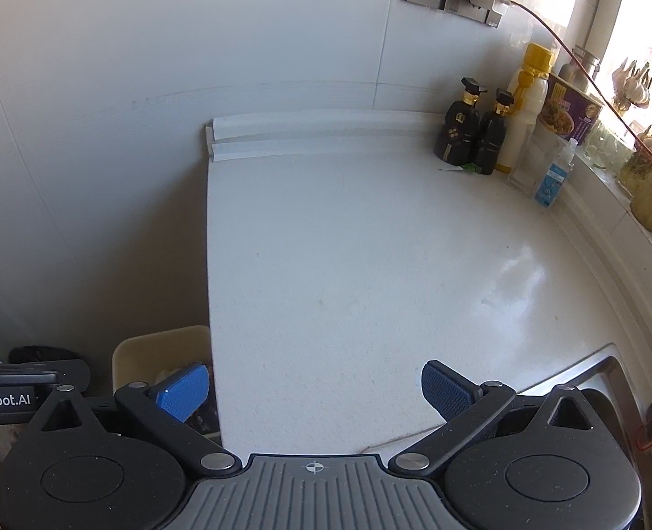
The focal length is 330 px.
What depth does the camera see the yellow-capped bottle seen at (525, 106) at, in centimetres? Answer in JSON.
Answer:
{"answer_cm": 45.6}
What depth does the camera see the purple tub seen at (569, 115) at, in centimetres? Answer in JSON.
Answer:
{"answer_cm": 44.8}
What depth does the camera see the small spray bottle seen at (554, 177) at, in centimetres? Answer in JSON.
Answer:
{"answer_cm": 46.2}
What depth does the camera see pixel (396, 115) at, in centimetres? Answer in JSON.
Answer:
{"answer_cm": 52.0}
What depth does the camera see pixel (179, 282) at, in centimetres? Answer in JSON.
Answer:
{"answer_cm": 70.6}
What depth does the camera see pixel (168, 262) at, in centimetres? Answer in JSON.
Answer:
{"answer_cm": 65.1}
